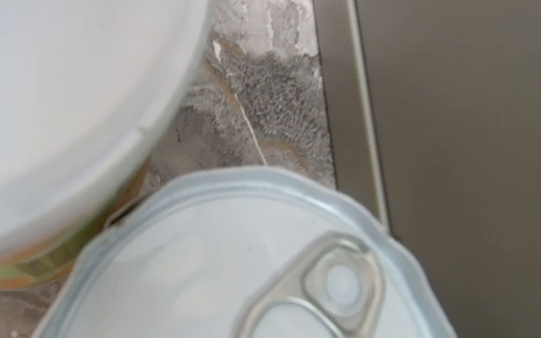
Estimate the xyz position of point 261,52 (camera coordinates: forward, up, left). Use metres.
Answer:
(0.156, 0.040, 0.005)

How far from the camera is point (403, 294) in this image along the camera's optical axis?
0.248 ft

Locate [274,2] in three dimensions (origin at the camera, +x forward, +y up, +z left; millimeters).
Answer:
(164, 60, 0)

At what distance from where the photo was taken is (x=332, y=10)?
6.31 inches

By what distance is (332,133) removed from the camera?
0.511 ft

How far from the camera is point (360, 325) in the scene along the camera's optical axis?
71 mm

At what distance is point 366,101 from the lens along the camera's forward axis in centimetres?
14.3

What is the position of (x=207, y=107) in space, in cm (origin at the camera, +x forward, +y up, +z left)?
(14.0, 2.0, 2.3)

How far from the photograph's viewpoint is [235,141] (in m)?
0.141

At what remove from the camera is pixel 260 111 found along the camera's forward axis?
0.487ft

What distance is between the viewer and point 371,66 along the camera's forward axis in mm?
142

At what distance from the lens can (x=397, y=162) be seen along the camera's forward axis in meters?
0.131
